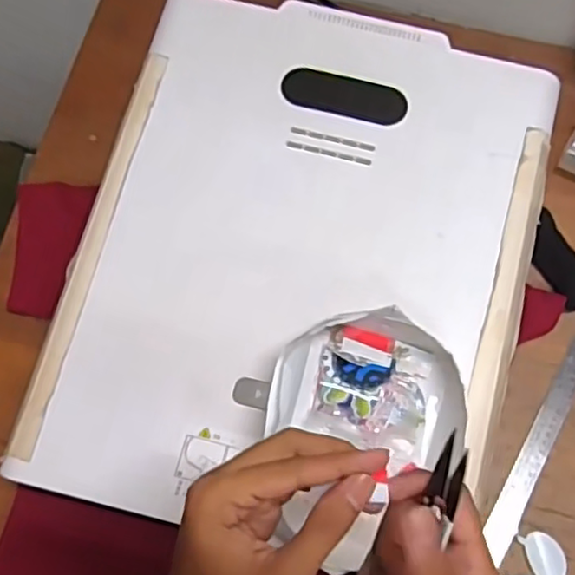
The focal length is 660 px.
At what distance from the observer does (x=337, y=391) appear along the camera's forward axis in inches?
21.36

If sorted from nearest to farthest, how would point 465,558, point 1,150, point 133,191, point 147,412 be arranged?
point 465,558
point 147,412
point 133,191
point 1,150

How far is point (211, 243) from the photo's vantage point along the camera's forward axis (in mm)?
614

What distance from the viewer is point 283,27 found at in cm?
69.1

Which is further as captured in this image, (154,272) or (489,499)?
(489,499)

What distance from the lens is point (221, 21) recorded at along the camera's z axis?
692mm

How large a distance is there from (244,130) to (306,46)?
11.2cm

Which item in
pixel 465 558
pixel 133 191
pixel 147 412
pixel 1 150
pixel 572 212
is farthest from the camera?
pixel 1 150

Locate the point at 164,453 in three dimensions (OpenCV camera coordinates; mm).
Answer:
(-104, 140, 547)

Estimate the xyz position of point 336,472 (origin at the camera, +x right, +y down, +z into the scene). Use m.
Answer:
(0.024, 0.093, 0.323)

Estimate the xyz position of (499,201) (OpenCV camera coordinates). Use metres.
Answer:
(0.198, -0.079, 0.615)

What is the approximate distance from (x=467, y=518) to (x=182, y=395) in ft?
0.99

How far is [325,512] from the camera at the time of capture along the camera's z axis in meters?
0.32

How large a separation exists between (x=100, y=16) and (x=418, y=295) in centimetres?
60.7

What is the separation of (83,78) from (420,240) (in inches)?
19.95

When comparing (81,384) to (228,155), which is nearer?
(81,384)

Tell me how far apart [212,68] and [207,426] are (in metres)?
0.35

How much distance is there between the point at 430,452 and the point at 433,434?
0.01 m

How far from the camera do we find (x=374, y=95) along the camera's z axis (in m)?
0.66

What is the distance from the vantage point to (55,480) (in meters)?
0.55

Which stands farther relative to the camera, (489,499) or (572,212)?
(572,212)

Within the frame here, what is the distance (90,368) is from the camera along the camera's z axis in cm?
58.1

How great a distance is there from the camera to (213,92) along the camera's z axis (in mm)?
661
